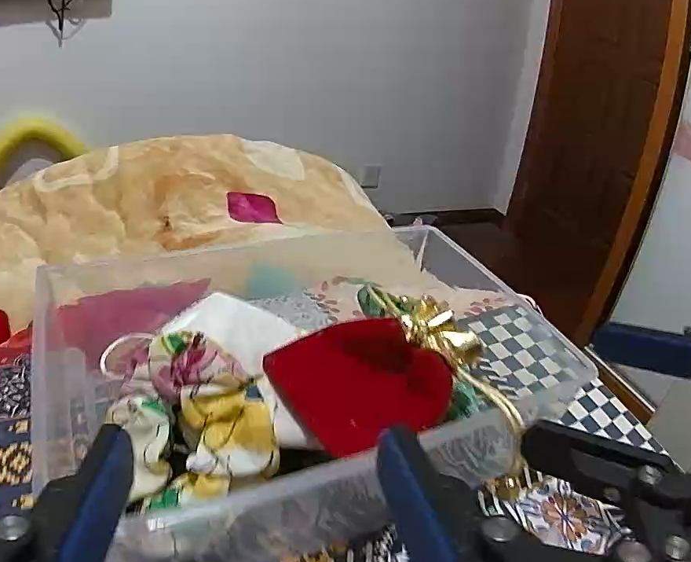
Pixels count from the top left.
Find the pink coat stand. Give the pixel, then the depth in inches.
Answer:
I don't see any pink coat stand in this image.
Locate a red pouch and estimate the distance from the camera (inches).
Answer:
(x=360, y=385), 8.4 in
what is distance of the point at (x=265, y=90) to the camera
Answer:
61.3 in
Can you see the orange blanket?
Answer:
yes
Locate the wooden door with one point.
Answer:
(x=611, y=78)
